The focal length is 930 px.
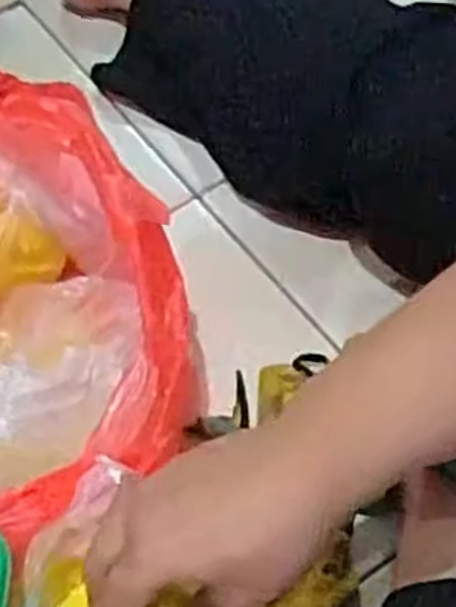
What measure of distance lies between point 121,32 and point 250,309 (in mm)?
284

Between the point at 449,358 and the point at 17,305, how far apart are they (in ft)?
0.999

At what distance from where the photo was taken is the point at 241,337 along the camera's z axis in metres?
0.670

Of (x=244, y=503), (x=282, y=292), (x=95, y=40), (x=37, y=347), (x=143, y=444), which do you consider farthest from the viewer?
(x=95, y=40)

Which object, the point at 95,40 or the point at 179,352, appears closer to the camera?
the point at 179,352

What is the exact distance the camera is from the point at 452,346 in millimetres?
369

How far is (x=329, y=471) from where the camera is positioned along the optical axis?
378mm

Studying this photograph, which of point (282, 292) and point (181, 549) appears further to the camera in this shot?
point (282, 292)

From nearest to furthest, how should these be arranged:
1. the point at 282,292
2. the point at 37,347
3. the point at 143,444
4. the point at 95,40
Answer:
1. the point at 143,444
2. the point at 37,347
3. the point at 282,292
4. the point at 95,40

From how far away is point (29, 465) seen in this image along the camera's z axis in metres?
0.508

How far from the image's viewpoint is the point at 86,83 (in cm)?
77.6

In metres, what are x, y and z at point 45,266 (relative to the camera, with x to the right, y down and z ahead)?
(-0.123, -0.024, 0.621)

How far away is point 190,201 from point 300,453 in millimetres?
350

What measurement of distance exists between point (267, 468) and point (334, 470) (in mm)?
28

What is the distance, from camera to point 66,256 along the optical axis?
0.625 metres

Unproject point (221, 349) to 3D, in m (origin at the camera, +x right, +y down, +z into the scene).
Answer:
(-0.005, 0.034, 0.680)

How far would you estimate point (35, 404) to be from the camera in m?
0.459

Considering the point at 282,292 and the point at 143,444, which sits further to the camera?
the point at 282,292

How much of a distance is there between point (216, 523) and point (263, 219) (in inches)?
12.91

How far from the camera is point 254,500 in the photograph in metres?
0.385

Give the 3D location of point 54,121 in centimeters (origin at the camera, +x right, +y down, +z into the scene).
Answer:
(-10.2, -10.7, 54.6)

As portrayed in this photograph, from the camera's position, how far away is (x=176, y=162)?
71.2cm

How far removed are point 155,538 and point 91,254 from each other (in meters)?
0.270
